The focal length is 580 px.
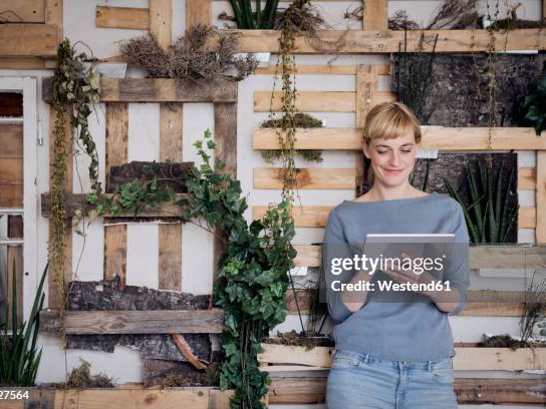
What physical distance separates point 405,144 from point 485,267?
0.81 meters

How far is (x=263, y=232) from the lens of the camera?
315 centimetres

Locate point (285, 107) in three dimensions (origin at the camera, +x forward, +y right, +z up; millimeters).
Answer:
(3048, 66, 510)

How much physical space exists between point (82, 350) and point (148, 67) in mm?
1575

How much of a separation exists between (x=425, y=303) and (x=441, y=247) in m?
0.26

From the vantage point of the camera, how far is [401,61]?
3074 mm

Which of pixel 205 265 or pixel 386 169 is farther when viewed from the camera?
pixel 205 265

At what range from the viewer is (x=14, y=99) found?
327 centimetres

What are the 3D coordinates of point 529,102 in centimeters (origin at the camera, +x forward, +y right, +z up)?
(303, 133, 53)

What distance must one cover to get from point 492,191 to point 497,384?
1030 millimetres

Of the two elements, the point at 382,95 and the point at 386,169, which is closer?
the point at 386,169

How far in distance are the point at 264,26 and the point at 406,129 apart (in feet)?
3.38

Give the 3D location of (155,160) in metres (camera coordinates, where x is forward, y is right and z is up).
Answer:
(3.13, -0.64, 0.24)

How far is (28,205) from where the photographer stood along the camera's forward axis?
316 centimetres

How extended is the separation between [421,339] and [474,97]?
54.7 inches

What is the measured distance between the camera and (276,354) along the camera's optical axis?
116 inches

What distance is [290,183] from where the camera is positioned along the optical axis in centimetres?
312

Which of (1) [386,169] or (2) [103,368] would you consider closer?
(1) [386,169]

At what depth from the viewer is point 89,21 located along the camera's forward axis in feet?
10.3

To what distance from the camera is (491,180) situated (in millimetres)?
3065

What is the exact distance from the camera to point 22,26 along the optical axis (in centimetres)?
307
